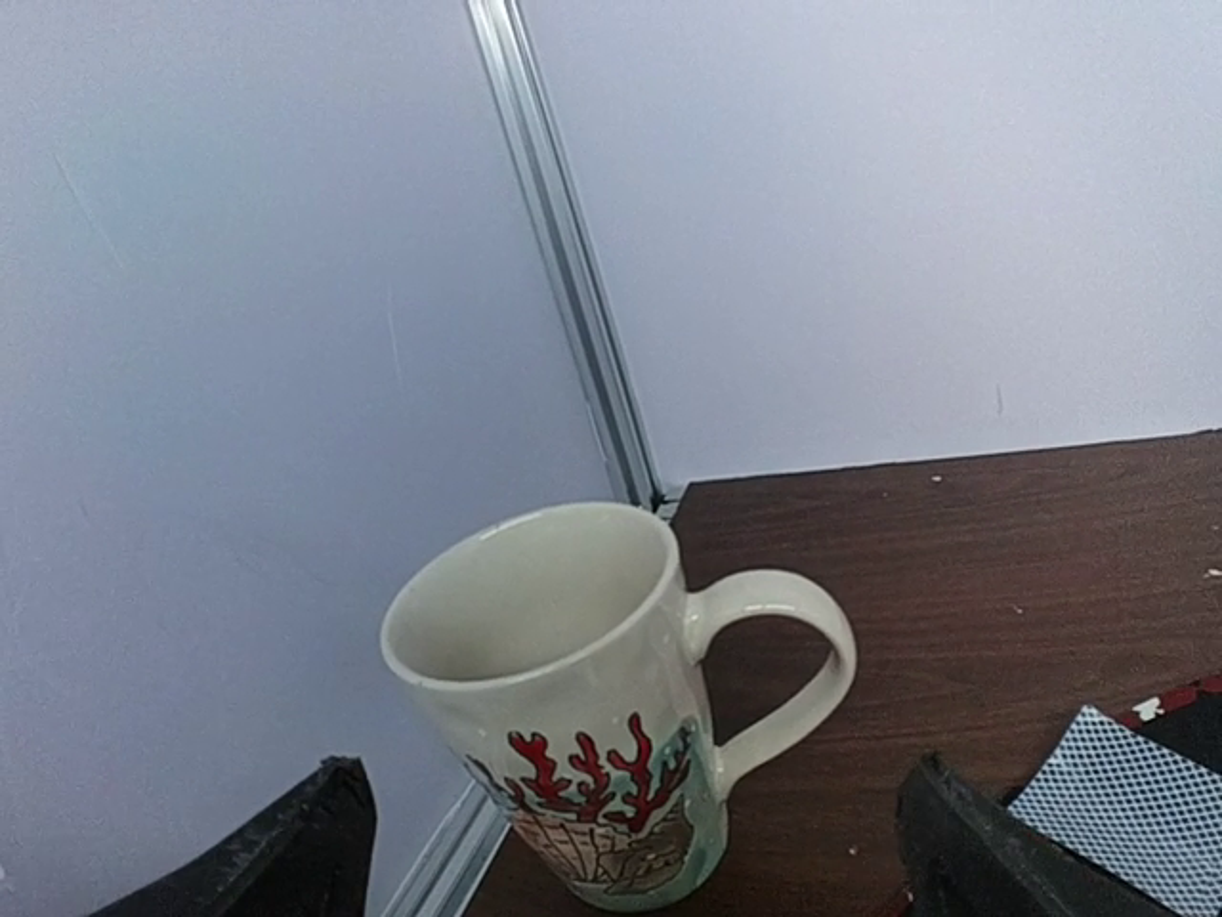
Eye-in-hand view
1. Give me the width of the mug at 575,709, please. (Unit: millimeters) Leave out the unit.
121
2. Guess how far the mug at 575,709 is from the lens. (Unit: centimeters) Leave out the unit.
15
